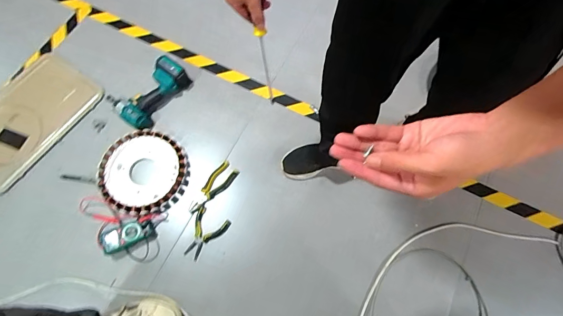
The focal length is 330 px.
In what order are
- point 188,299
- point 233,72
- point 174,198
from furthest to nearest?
point 233,72
point 174,198
point 188,299

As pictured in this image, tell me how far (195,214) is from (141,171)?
0.225 metres

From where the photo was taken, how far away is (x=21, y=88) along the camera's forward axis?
1096 mm

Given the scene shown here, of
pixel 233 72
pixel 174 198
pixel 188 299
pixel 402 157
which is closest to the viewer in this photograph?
pixel 402 157

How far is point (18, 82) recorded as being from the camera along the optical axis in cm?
109.8

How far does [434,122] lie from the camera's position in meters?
0.323

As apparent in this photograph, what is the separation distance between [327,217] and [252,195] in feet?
0.822

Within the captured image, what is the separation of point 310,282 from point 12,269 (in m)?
0.852

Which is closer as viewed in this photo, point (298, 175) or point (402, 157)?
point (402, 157)

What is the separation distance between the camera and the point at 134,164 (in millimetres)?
1050

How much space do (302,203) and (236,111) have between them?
38.8 cm

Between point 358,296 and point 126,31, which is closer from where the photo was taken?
point 358,296

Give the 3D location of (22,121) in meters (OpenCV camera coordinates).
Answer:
(-0.860, -0.122, 1.094)

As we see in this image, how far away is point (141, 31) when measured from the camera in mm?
1225

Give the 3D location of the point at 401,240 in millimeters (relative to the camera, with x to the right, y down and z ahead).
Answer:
(373, 256, 1025)

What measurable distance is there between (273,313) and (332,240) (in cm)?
27.7

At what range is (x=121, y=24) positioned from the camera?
133.8cm

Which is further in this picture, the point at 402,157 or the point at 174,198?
the point at 174,198

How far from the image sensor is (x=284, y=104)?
1149mm

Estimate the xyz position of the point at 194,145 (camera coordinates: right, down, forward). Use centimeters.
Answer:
(-28.7, -4.3, 108.5)

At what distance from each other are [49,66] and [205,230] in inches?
31.84

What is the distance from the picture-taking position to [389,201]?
42.06 inches

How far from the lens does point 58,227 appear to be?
1.026 metres
